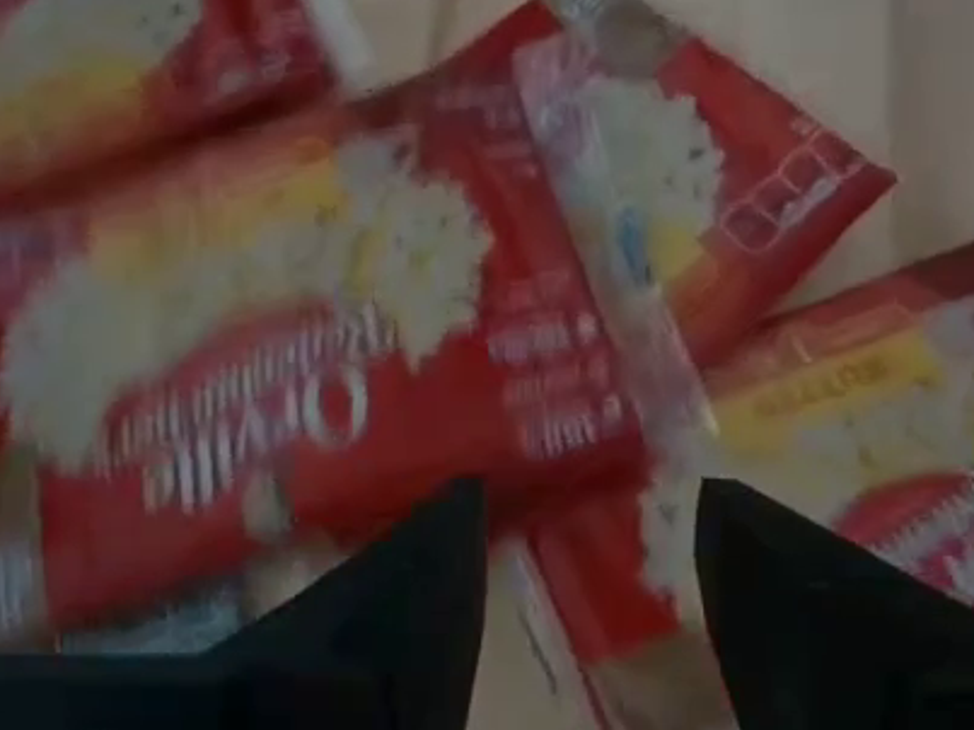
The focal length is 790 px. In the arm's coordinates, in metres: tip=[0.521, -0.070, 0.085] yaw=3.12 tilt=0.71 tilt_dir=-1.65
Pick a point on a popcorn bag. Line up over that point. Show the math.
Popcorn bag: pixel (711, 187)
Spot straight below the gripper: (565, 576)
Gap right in the image ~ 0.037 m
Gap up in the image ~ 0.091 m
Image right, in the arm's axes = (cos(yaw), sin(yaw)) = (cos(3.12), sin(3.12)) = (-1.000, 0.022)
Image up, in the arm's axes = (-sin(yaw), cos(yaw)) = (-0.022, -1.000)
Move = gap right * image right + gap up * image up = 0.037 * (-1.000, 0.022) + 0.091 * (-0.022, -1.000) = (-0.039, -0.090) m
New position = tip + move = (0.521, -0.070) + (-0.039, -0.090) = (0.482, -0.160) m
Length of the move = sqrt((-0.039)**2 + (-0.090)**2) = 0.098 m
Lined up already (within 0.02 m)? 0.098 >= 0.02, so no
